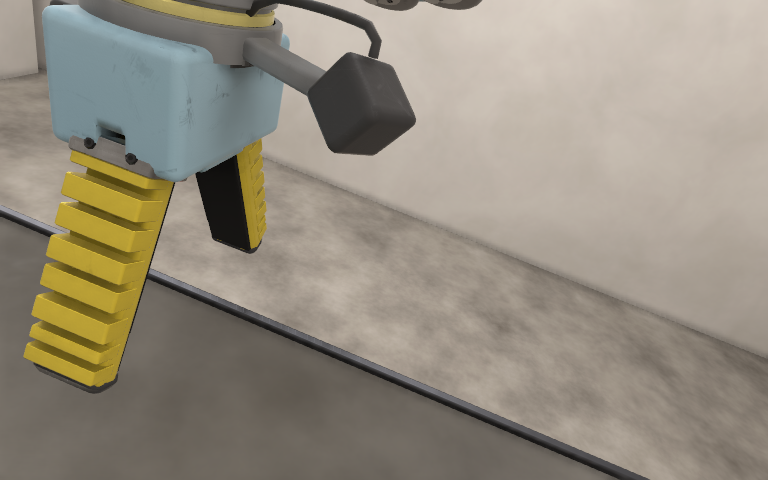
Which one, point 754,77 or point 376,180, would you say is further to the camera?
point 376,180

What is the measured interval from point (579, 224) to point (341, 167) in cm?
104.1

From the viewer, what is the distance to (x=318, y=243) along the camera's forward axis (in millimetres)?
1770

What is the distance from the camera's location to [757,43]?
155.2 centimetres

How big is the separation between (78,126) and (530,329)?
5.640 ft

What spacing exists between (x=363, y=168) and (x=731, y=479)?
1.661 m

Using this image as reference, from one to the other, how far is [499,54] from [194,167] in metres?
1.783

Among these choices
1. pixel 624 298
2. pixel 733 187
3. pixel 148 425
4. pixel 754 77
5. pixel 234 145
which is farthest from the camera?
pixel 624 298

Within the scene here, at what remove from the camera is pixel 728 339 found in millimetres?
2055

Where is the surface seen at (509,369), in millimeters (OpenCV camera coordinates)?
(397, 410, 1514)

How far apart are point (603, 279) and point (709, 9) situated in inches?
41.69

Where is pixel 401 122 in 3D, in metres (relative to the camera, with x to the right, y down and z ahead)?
(0.005, -0.037, 0.150)

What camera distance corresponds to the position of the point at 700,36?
5.188 ft

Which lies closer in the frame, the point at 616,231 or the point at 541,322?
the point at 541,322

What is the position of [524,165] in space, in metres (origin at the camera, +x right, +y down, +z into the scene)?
(0.565, -0.299, 1.923)

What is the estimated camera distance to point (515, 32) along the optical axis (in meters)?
1.709

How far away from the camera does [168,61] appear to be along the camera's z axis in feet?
0.478

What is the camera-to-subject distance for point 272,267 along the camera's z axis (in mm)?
1579

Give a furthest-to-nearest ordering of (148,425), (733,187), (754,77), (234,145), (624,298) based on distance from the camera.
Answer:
(624,298)
(733,187)
(754,77)
(148,425)
(234,145)

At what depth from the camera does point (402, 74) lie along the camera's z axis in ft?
6.149

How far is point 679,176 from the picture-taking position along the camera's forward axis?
179.9 cm

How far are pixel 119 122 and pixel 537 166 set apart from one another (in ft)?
6.247

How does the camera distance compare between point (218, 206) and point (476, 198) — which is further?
point (476, 198)
